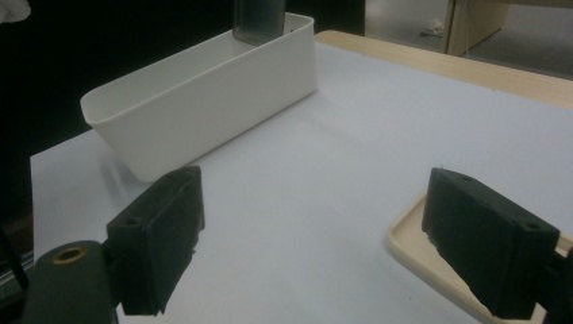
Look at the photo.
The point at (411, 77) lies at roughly 39.4 cm from the camera.
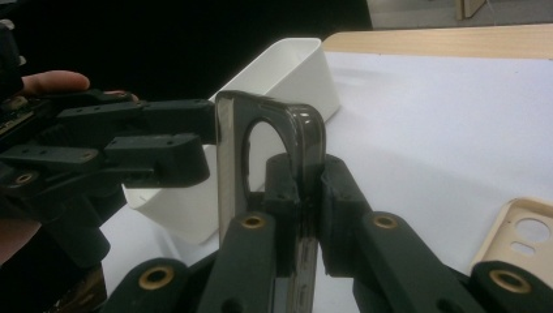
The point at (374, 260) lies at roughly 6.1 cm from the camera.
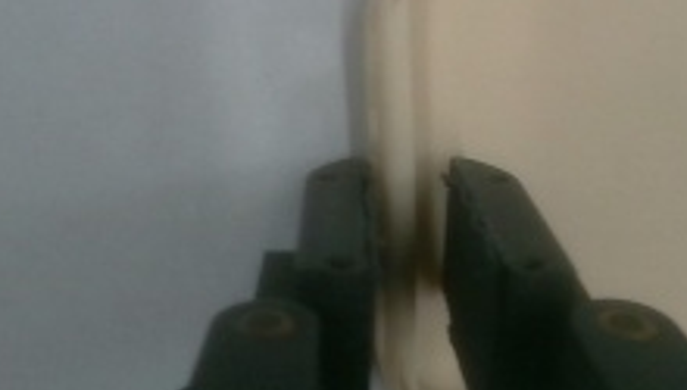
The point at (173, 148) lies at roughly 10.1 cm from the camera.
